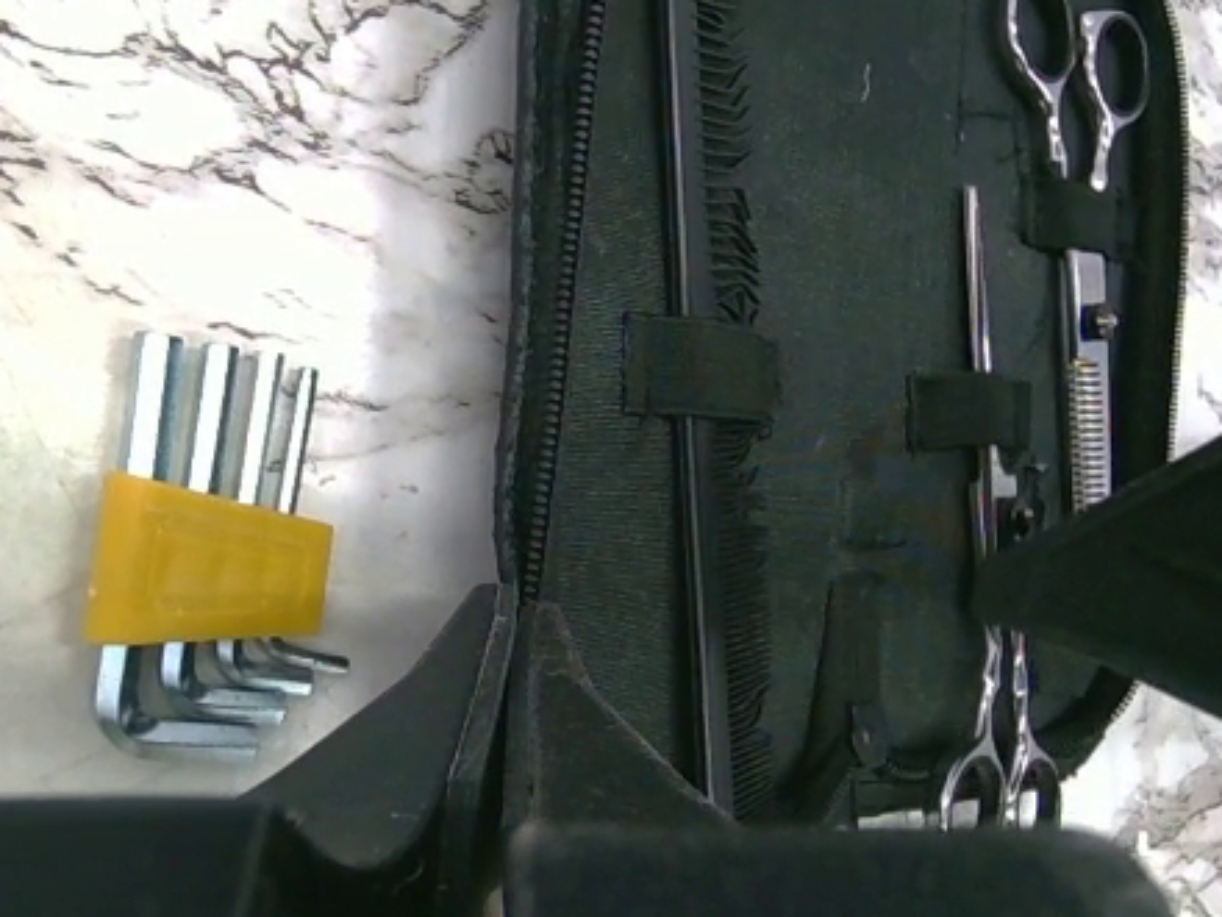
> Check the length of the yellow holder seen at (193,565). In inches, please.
1.3 in
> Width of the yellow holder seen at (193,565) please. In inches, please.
0.8 in
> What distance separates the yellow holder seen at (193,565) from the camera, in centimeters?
15.0 cm
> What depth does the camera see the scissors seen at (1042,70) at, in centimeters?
24.1 cm
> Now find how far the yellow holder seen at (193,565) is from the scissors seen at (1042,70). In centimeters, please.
21.1 cm
